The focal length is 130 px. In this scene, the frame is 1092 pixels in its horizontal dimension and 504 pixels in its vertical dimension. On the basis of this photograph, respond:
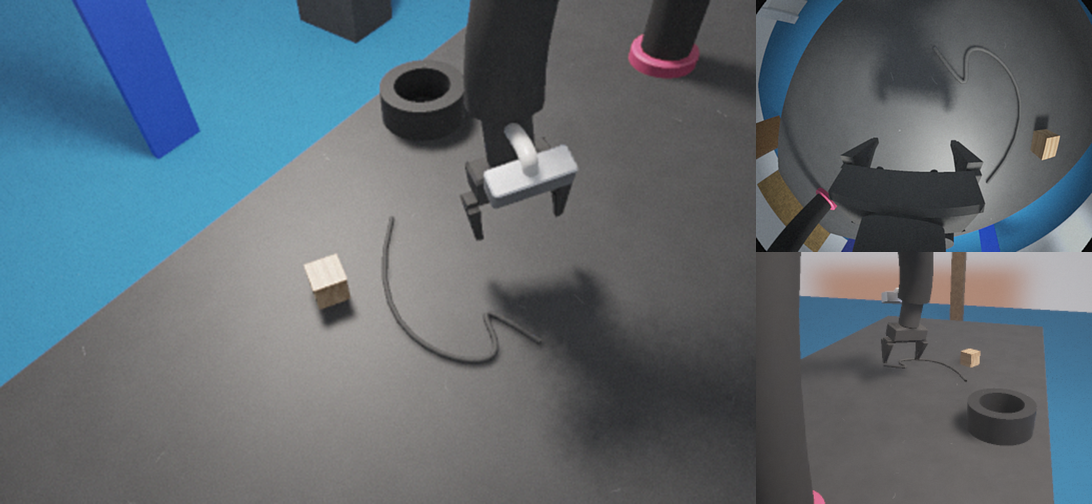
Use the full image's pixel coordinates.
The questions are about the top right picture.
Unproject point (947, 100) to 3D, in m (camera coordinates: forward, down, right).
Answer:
(0.160, -0.034, 0.031)

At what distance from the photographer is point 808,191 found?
332 mm

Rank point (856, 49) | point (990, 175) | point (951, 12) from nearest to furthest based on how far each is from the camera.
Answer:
point (951, 12) < point (856, 49) < point (990, 175)

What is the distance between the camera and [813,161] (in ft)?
0.815

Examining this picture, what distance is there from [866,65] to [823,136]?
0.182m

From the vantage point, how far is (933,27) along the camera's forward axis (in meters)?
0.134

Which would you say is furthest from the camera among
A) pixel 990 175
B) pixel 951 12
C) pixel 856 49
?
pixel 990 175

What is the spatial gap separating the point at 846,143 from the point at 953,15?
278 millimetres

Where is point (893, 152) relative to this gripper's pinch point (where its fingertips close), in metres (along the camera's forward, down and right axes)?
(0.065, 0.027, -0.039)

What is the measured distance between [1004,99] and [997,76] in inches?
1.29

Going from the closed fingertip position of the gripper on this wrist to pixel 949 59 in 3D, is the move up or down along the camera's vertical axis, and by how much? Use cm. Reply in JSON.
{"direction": "up", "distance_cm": 10.3}

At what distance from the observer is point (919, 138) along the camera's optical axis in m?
0.180

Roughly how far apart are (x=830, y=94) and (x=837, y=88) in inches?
0.96

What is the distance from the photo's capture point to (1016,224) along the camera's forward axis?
1065 millimetres

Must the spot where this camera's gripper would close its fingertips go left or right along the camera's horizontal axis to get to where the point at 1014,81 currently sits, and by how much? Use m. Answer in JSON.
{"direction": "right", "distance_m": 0.134}

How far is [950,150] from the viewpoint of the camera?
0.179 meters

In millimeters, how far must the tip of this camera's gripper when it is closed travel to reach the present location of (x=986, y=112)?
106

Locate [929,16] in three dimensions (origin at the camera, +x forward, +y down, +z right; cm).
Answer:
(13.0, -15.4, 0.8)

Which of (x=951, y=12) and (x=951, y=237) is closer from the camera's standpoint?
(x=951, y=12)

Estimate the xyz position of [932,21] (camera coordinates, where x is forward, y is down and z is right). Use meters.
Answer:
(0.132, -0.145, 0.011)

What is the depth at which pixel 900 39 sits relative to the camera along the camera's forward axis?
0.145 metres

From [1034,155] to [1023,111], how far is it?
3.71 inches

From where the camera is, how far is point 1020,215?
0.999 metres

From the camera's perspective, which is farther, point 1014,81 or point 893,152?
point 893,152

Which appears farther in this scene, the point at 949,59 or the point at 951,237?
the point at 951,237

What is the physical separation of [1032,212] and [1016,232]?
25.32 inches

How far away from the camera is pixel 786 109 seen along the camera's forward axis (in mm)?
223
